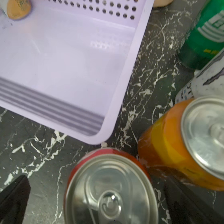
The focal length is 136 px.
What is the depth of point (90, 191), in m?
0.085
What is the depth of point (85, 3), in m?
0.282
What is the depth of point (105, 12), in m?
0.285
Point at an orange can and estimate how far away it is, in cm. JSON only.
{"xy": [202, 145], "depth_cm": 9.1}
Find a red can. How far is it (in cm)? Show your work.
Position in the image: (110, 191)
Endpoints: (66, 186), (151, 186)
Size in pixels = 151 − 66 = 85 px
Real size ≈ 5.4 cm
Distance from the camera = focal length × real size ÷ size in pixels = 136 × 5.4 ÷ 85 = 8.6 cm
